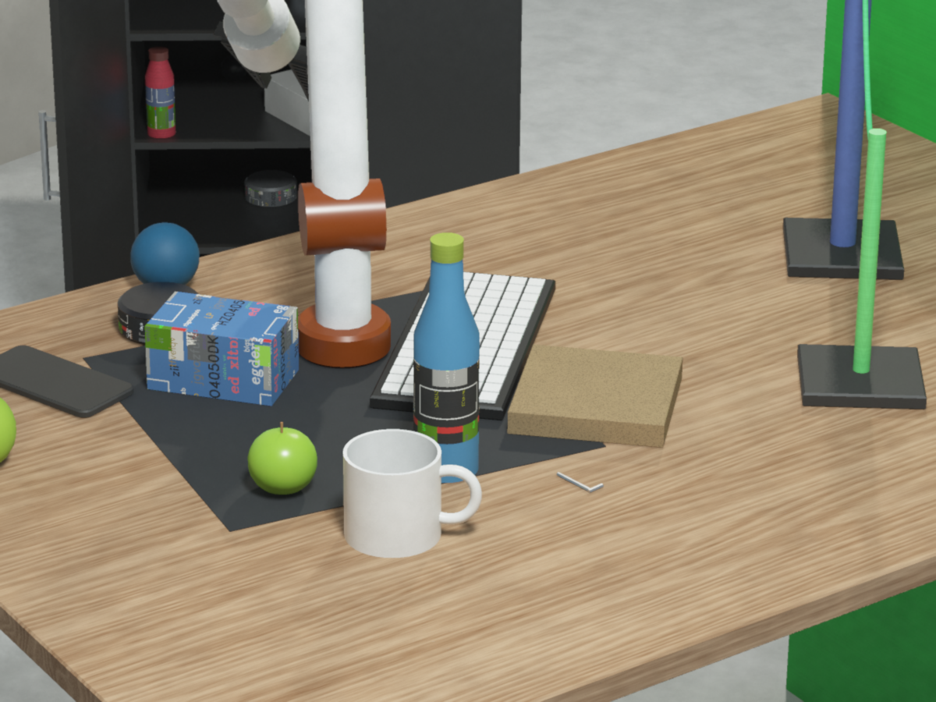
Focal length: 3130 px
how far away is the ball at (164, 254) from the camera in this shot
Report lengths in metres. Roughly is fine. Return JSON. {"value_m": 3.2}
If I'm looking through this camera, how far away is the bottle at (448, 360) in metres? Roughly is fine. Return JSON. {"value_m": 2.8}
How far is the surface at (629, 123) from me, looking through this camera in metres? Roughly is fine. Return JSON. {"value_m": 5.9}
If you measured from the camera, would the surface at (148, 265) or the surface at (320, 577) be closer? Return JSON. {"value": "surface at (320, 577)"}
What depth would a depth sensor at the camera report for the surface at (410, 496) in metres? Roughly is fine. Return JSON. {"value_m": 2.7}
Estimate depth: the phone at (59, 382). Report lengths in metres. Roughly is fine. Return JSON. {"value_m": 3.0}
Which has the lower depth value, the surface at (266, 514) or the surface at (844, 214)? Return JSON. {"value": "surface at (266, 514)"}
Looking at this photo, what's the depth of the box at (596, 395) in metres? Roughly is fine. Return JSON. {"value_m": 3.0}
